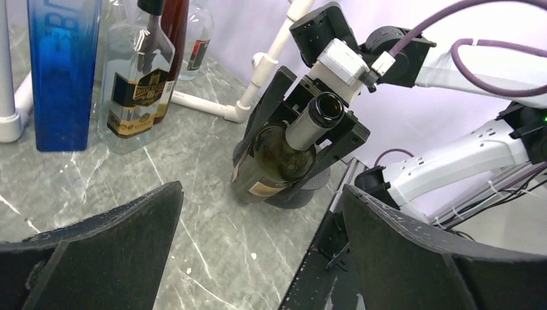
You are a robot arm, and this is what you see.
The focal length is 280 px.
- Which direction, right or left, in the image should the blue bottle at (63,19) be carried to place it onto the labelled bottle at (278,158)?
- Right
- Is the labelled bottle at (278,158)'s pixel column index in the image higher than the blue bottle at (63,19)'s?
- Yes
